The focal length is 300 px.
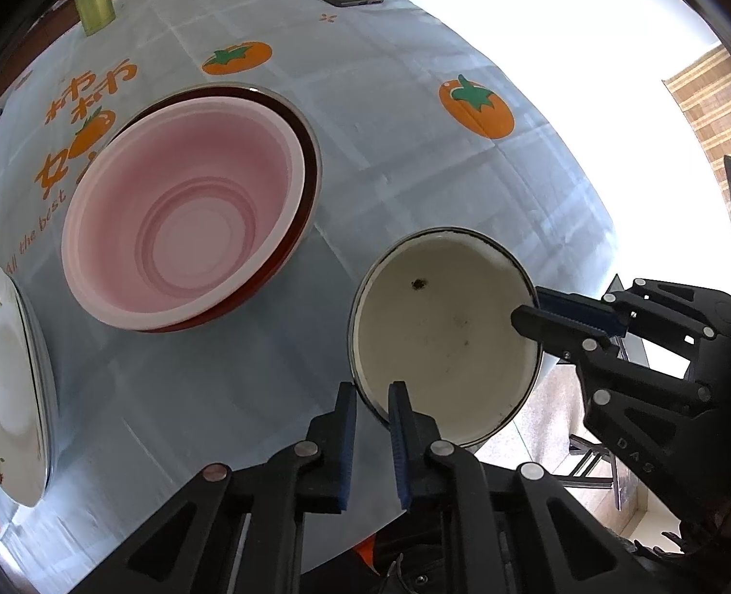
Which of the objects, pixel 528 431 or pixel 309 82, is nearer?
pixel 309 82

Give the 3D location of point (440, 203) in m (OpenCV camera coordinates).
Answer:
(0.052, -0.065, 0.195)

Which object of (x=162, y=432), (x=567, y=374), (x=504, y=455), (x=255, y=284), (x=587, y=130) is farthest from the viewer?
(x=567, y=374)

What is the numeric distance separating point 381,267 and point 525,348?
91 millimetres

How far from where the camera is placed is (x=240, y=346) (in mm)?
153

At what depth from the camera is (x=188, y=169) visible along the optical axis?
13.2 cm

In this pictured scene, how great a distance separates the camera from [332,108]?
0.189 metres

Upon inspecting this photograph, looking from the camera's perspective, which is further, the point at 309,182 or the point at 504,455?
the point at 504,455

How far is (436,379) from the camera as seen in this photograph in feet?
0.547

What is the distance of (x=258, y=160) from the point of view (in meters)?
0.128

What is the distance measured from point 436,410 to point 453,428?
0.051 ft

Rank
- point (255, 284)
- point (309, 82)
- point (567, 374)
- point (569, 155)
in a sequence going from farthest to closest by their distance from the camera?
point (567, 374) → point (569, 155) → point (309, 82) → point (255, 284)

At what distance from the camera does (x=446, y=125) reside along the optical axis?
21.0 centimetres

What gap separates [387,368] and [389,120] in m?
0.178

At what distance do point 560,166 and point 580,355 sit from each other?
0.240 meters

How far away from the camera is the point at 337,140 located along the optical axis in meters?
0.185

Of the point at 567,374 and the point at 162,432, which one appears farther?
the point at 567,374

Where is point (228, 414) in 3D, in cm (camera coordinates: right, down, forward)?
(-7.8, 6.5, 14.5)

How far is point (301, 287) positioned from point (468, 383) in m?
0.111

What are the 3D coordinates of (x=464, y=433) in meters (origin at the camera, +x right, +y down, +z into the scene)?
(0.051, 0.070, 0.136)

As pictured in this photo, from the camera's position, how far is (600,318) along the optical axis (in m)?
0.114

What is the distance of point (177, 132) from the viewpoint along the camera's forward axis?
0.368 ft

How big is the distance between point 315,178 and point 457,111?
0.186 m
